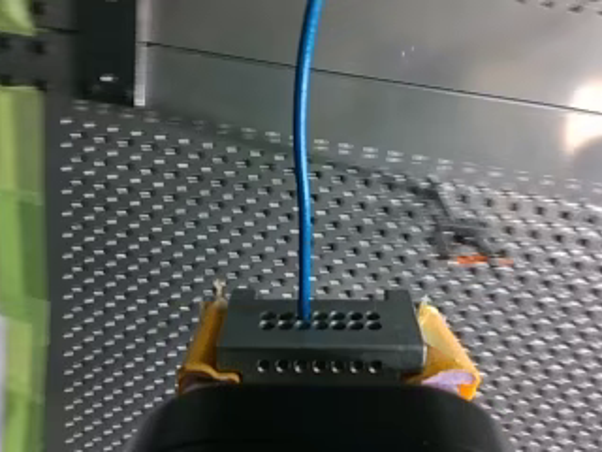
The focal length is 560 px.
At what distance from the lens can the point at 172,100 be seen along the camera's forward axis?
1.516ft

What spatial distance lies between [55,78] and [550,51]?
384 millimetres

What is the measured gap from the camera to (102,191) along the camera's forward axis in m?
0.49

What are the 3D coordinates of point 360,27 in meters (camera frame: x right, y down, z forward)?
(0.045, -0.149, 0.429)

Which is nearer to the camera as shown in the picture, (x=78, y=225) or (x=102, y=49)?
(x=102, y=49)

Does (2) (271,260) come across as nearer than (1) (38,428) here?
Yes

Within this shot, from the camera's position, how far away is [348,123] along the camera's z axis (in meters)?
0.45

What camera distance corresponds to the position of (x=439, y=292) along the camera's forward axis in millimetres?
481

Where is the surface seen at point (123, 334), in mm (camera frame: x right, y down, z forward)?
(-166, 101, 531)

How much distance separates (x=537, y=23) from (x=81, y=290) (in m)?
0.44

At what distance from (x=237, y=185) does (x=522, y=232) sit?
0.775ft

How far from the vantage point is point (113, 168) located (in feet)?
1.59

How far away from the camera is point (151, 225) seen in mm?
495

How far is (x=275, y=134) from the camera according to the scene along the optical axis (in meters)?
0.46

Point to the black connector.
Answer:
(320, 332)

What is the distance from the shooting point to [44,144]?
1.590 ft

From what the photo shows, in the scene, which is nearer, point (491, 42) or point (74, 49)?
point (491, 42)

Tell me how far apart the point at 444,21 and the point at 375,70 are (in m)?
0.06
